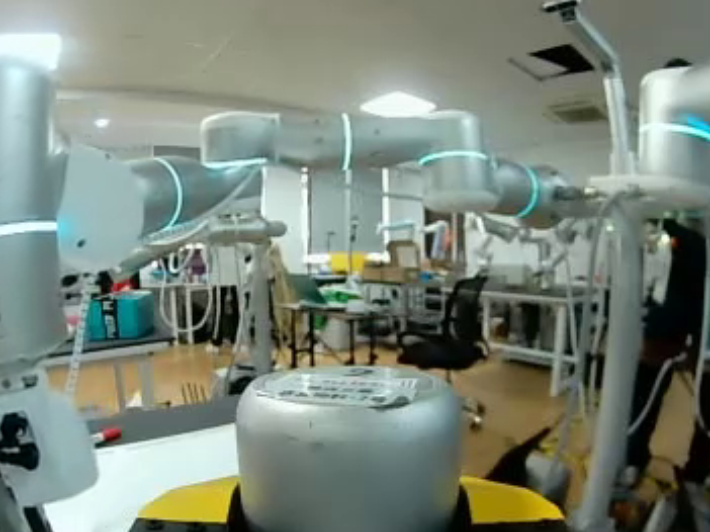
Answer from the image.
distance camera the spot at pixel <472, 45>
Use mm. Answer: approx. 2884 mm
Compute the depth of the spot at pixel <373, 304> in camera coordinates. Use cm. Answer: approx. 255.1 cm
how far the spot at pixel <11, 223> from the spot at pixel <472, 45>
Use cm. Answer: approx. 335.6 cm
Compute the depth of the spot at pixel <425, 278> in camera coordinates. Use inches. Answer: approx. 174.5 in
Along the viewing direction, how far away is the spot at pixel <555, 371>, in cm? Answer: approx. 282.8 cm
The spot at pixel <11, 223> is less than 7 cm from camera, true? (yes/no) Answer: no
